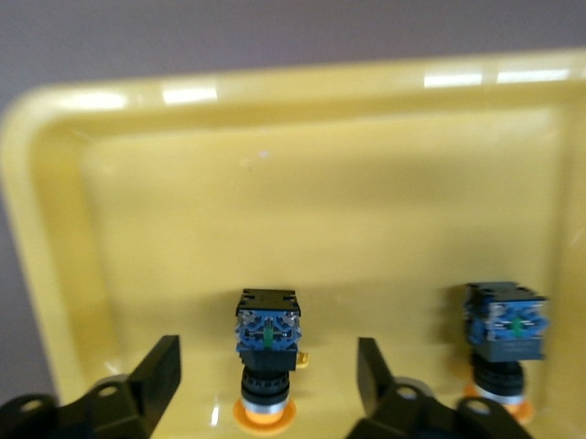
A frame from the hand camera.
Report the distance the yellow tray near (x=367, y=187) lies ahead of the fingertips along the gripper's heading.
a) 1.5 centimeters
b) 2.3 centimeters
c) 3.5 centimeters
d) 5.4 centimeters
d

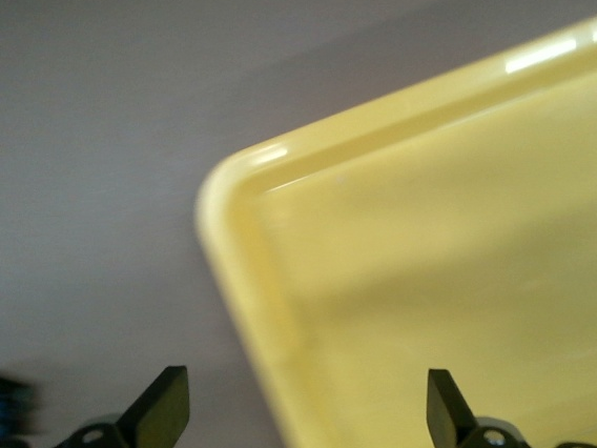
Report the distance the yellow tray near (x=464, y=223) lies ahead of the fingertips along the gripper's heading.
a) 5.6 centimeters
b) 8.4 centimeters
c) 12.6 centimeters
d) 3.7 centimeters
b

